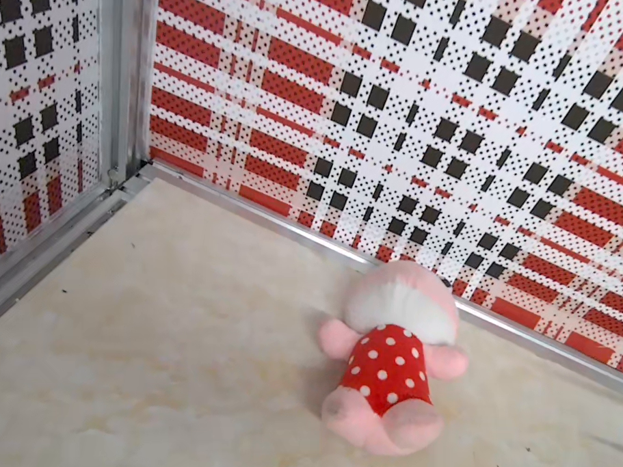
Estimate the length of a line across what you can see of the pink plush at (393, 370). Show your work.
Real size ≈ 16.1 cm
Edges: (390, 263), (396, 455)
Apparent size = √((396 − 390)² + (455 − 263)²) = 192 px
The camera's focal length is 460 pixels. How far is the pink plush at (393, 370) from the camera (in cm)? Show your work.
Depth = focal length × real size / apparent size = 460 × 16.1 / 192 = 38.6 cm
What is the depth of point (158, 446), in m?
0.337
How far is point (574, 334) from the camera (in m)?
0.639
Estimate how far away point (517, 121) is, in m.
0.478
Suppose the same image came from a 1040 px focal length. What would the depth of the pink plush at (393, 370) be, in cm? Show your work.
Depth = focal length × real size / apparent size = 1040 × 16.1 / 192 = 87.2 cm
